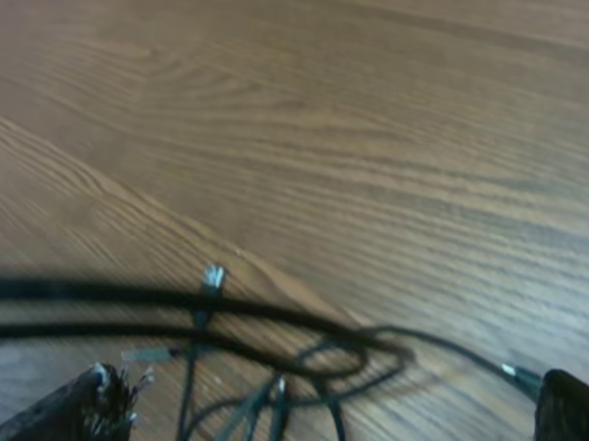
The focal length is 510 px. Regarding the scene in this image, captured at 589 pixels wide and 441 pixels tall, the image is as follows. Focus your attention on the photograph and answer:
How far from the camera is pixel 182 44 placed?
46.7 centimetres

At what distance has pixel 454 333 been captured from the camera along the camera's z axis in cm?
28.4

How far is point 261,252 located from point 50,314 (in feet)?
0.654

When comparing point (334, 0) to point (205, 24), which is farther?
point (205, 24)

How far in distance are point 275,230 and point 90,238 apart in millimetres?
177

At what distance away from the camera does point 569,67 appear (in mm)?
300

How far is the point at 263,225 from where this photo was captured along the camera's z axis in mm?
366

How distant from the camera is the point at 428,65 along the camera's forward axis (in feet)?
1.134

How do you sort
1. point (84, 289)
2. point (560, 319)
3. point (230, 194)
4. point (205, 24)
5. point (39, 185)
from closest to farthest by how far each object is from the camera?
point (560, 319)
point (230, 194)
point (84, 289)
point (205, 24)
point (39, 185)

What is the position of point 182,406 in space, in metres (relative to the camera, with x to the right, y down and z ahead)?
(-0.075, 0.126, 0.351)

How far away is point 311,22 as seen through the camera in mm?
407

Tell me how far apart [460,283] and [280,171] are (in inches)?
6.10

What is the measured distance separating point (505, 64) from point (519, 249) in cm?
12.6

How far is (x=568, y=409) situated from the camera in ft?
0.278

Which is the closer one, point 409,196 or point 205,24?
point 409,196

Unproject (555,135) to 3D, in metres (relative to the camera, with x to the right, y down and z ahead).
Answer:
(0.158, -0.051, 0.291)

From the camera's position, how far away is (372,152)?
13.57 inches

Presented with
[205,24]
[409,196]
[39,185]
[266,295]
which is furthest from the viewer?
[39,185]

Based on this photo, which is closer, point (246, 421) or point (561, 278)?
point (561, 278)

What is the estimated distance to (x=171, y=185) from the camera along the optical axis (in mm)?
418

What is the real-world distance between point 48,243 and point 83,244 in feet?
0.137

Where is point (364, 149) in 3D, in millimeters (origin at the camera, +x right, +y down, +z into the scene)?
(49, -49, 348)

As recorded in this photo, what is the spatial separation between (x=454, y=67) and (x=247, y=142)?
0.537ft
